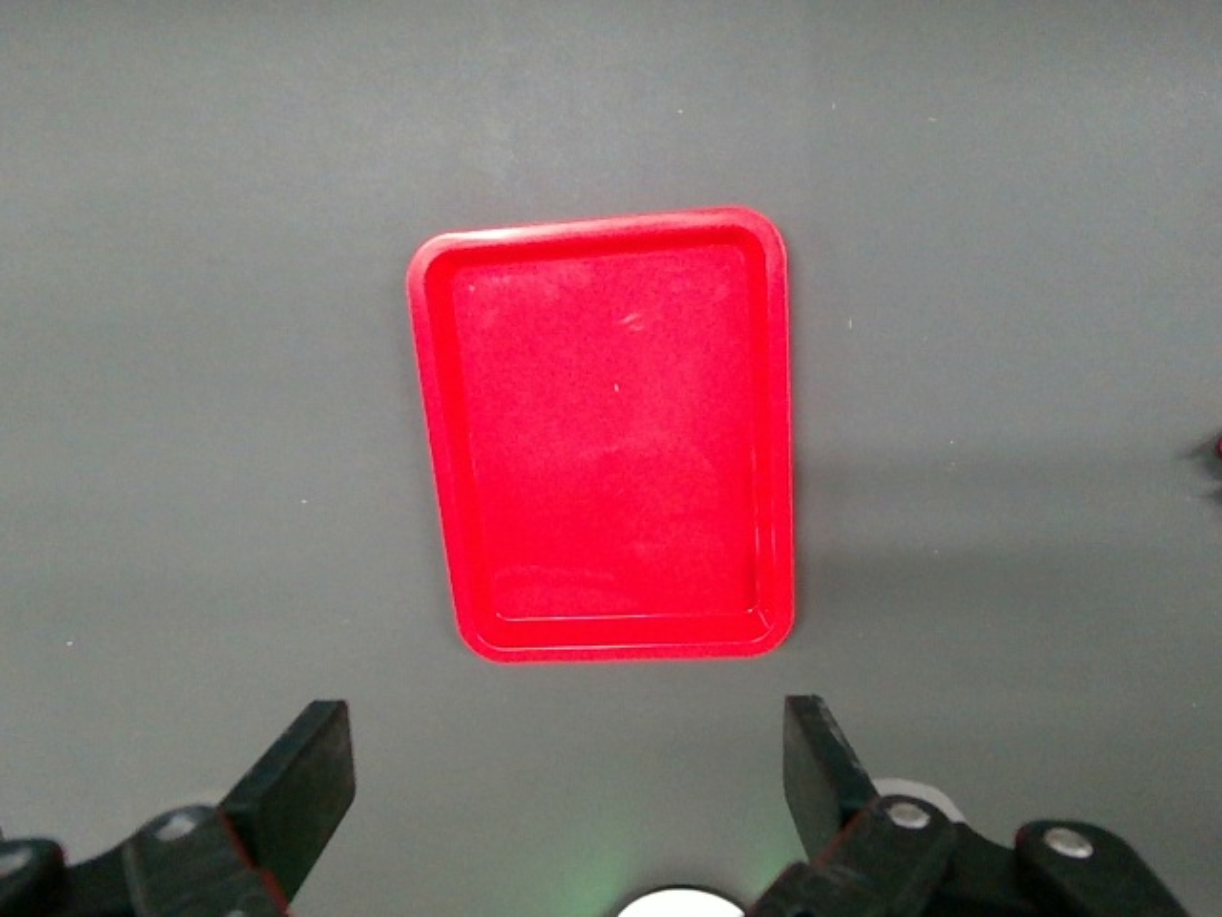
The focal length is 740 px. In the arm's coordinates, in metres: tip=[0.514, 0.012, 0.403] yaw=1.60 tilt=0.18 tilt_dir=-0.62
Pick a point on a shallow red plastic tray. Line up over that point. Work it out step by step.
Shallow red plastic tray: at (604, 358)
Spot straight below the gripper: (660, 426)
Gap right in the picture ~ -0.041 m
Gap up in the picture ~ 0.051 m
Picture right, in the arm's axes = (cos(yaw), sin(yaw)) = (cos(1.60), sin(1.60)) = (-0.029, 1.000)
Picture up, in the arm's axes = (-sin(yaw), cos(yaw)) = (-1.000, -0.029)
Move = gap right * picture right + gap up * picture up = -0.041 * (-0.029, 1.000) + 0.051 * (-1.000, -0.029) = (-0.050, -0.042) m
Target = tip + move = (0.514, 0.012) + (-0.050, -0.042) = (0.464, -0.030) m
Length of the move = sqrt((-0.050)**2 + (-0.042)**2) = 0.065 m
Lined up already (within 0.02 m)? 0.065 >= 0.02, so no
